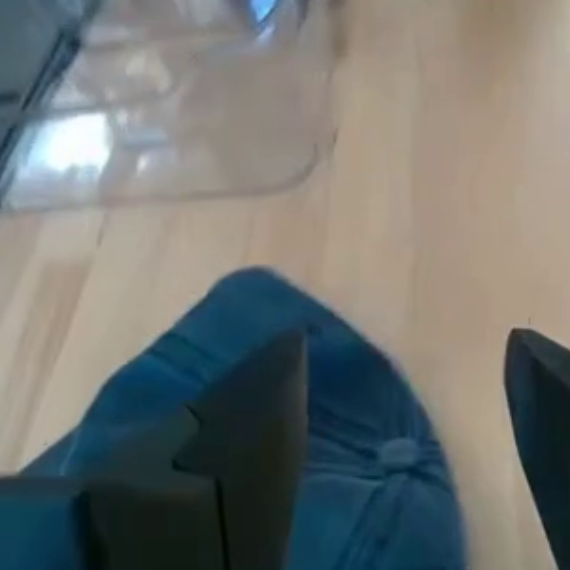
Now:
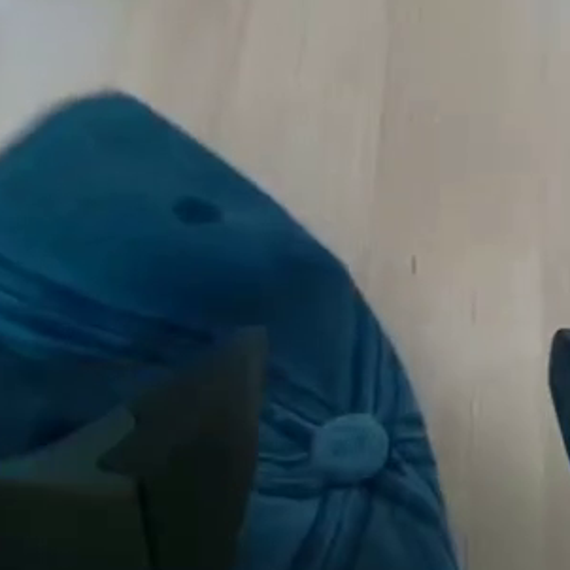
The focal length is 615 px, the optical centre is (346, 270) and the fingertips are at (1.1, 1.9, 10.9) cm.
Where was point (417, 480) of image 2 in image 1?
[438, 470]
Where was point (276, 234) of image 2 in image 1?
[352, 341]
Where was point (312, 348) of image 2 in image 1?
[376, 408]
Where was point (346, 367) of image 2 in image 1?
[395, 416]
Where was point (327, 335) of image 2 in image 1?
[384, 400]
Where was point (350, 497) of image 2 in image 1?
[399, 476]
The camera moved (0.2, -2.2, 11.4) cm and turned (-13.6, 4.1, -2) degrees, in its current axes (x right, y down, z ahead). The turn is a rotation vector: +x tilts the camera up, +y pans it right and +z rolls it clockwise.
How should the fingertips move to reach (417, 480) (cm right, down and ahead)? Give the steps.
Match in image 1: (438, 470)
Lens distortion: small
With the camera's turn undone = (438, 470) rotated by (13.6, -4.1, 2) degrees = (386, 319)
Shift in y = 319 - 480 = -161 px
Pixels from centre = 319 - 270 = 49 px
Depth = (focal length * move down - pixels from centre * move ahead) / shift = (615 * (-2.2) - 49 * 11.4) / (-161) = (-1353 - 558.6) / (-161) = -1911.6 / (-161) = 11.9 cm
Right of the camera = (x - centre x) * depth / focal length = (417 - 346) * 11.9 / 615 = 1.4 cm
Down from the camera = (y - centre y) * depth / focal length = (480 - 270) * 11.9 / 615 = 4.1 cm
Offset = (right, down, depth) - fingertips = (1.4, 4.1, 11.9) - (1.1, 1.9, 10.9) = (0.3, 2.2, 1.0) cm
Is that point where the fingertips would close? no
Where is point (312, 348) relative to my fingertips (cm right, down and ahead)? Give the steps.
Match in image 1: (376, 408)
Lens distortion: small
With the camera's turn undone = (376, 408) rotated by (13.6, -4.1, 2) degrees = (329, 260)
Shift in y = 260 - 348 = -88 px
Pixels from centre = 260 - 270 = -10 px
Depth = (focal length * move down - pixels from centre * move ahead) / shift = (615 * (-2.2) - (-10) * 11.4) / (-88) = (-1353 - (-114)) / (-88) = -1239 / (-88) = 14.1 cm
Right of the camera = (x - centre x) * depth / focal length = (312 - 346) * 14.1 / 615 = -0.8 cm
Down from the camera = (y - centre y) * depth / focal length = (348 - 270) * 14.1 / 615 = 1.8 cm
Offset = (right, down, depth) - fingertips = (-0.8, 1.8, 14.1) - (1.1, 1.9, 10.9) = (-1.9, -0.1, 3.2) cm
Is that point where the fingertips would close? no
